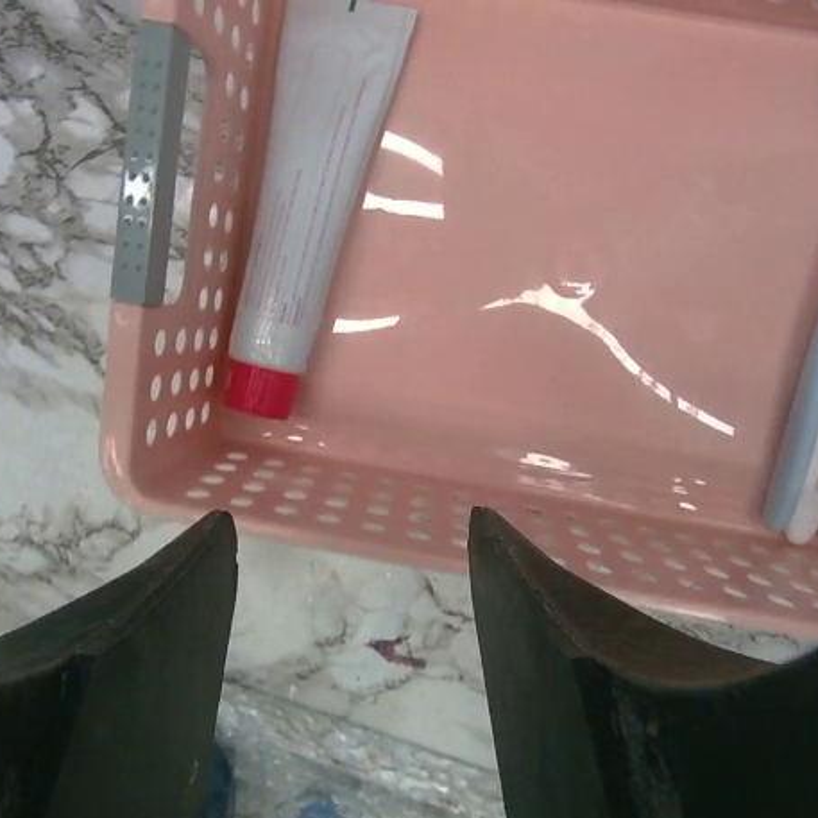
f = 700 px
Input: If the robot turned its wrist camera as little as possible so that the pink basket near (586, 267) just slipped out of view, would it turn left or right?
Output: left
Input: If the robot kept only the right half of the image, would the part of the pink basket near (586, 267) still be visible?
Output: yes
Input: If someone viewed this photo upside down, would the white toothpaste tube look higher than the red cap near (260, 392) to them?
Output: no
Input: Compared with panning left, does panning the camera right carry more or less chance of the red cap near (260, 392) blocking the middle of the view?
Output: less
